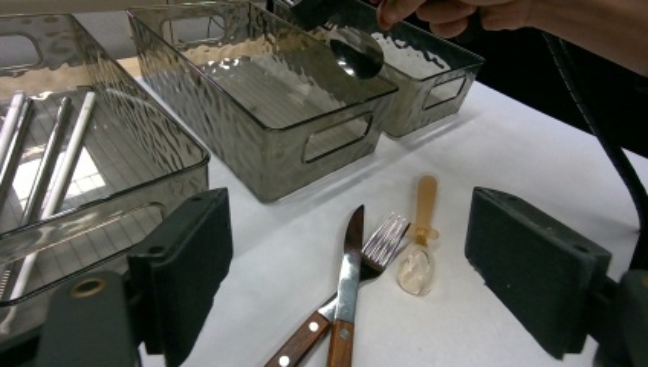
Input: Are the camera and the metal spoon at (356, 51) separated by more than 61 cm?
Output: no
Input: Estimate the distance from the camera to point (347, 309). Round it.
Output: 22 cm
Input: Judge whether point (500, 274) lies more than 6.8 cm away from the camera.
Output: yes
Input: Give an estimate of the distance between point (188, 305) and the metal spoon at (356, 51). Round it.
Output: 25 cm
Input: hey which is further back, point (55, 109) or point (188, 305)
Output: point (55, 109)
Input: Is point (491, 133) nearer to the point the photo was taken from than point (288, 326)?
Output: no
Input: Determine whether point (231, 28) is positioned at a distance of less than 30 cm from the camera.
Output: no
Input: How far is point (347, 309) away from point (288, 326)? Round it.
Output: 4 cm
